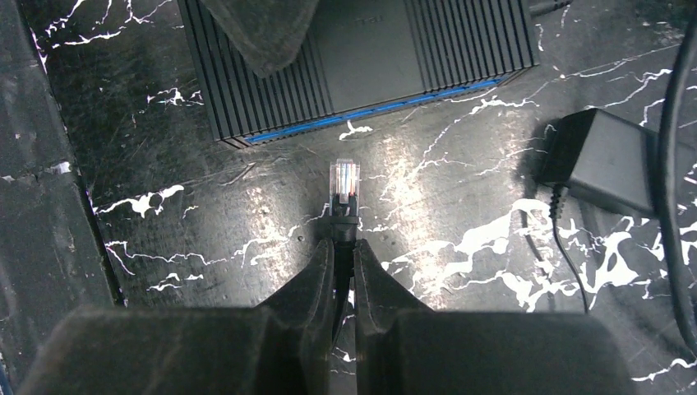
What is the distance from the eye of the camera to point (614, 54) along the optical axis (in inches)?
6.89

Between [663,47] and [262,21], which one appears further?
[663,47]

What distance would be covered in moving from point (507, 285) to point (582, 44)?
4.93 inches

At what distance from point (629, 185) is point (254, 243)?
0.560 feet

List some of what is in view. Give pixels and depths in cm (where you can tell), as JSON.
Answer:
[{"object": "black power adapter", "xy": [612, 160], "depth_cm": 15.1}, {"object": "clear plug", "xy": [343, 179]}]

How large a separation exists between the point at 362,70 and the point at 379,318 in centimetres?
10.6

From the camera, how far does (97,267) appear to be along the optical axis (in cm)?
17.3

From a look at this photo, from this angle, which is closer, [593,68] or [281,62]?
[281,62]

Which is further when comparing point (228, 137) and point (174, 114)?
point (174, 114)

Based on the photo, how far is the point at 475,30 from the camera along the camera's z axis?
14.6 cm

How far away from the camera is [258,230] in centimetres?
17.4

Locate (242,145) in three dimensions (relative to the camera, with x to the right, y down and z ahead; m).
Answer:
(-0.050, -0.026, 0.166)

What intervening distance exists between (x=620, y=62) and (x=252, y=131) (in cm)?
18.1

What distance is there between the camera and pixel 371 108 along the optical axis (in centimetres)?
15.2

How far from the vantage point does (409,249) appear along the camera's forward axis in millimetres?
177

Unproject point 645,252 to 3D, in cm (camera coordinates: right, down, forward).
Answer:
(15.2, 2.6, 18.1)

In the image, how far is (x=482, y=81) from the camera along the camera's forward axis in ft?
0.503

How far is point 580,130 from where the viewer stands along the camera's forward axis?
15.7 centimetres
